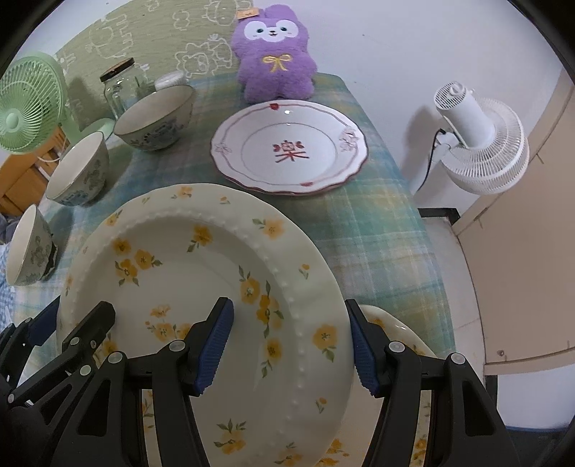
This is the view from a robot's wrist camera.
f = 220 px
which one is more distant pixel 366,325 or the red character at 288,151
The red character at 288,151
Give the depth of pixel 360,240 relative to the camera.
20.2 cm
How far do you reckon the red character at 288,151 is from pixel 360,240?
13.5 cm
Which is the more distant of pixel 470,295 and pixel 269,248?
Pixel 470,295
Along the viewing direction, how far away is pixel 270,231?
11.5 cm
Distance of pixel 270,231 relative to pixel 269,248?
1.0 cm
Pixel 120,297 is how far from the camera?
12.1 cm
